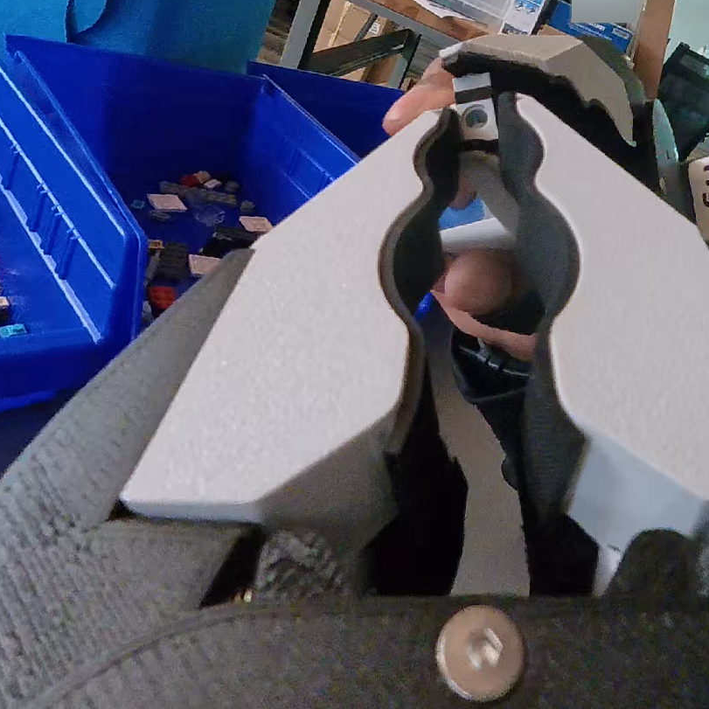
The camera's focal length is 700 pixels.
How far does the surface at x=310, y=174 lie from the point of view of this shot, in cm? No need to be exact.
The surface at x=310, y=174 sits about 59 centimetres away.

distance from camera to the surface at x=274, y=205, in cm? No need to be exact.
Close to 63 centimetres.

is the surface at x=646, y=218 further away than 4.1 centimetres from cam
yes

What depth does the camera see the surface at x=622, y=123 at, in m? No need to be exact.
Depth: 0.19 metres.

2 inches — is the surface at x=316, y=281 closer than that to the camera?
no

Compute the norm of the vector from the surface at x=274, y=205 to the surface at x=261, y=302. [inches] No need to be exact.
Somewhere around 22 inches.

